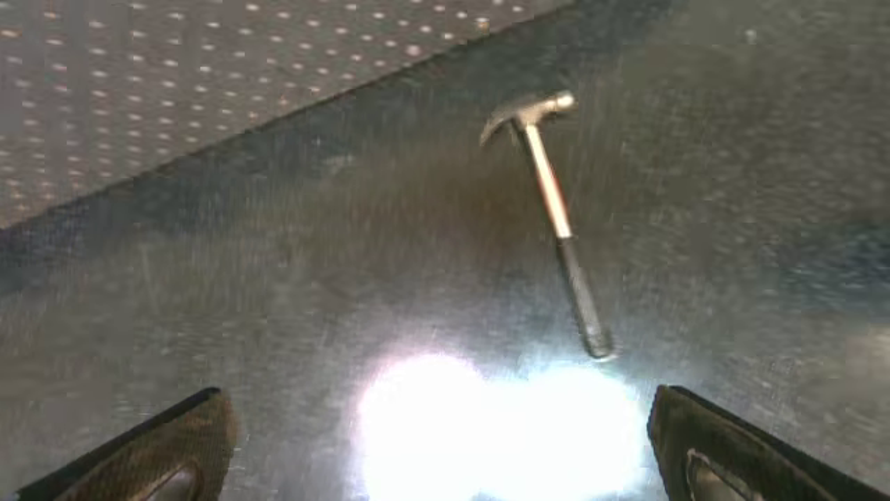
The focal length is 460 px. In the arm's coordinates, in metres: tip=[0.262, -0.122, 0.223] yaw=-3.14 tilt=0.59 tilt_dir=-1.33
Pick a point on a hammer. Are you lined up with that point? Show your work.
Hammer: pixel (559, 221)
Where the gripper would land: (493, 325)
Error right in the image ≈ 0.044 m
Error up in the image ≈ 0.073 m
Image right, in the arm's axes = (cos(yaw), sin(yaw)) = (cos(-3.14), sin(-3.14)) = (-1.000, -0.002)
Image up, in the arm's axes = (-sin(yaw), cos(yaw)) = (0.002, -1.000)
Move = error right × image right + error up × image up = 0.044 × (-1.000, -0.002) + 0.073 × (0.002, -1.000) = (-0.044, -0.073) m
Target = tip + move = (0.262, -0.122) + (-0.044, -0.073) = (0.218, -0.195) m
Distance to move = √((-0.044)² + (-0.073)²) = 0.085 m
Lined up (within 0.02 m)? 0.085 ≥ 0.02, so no
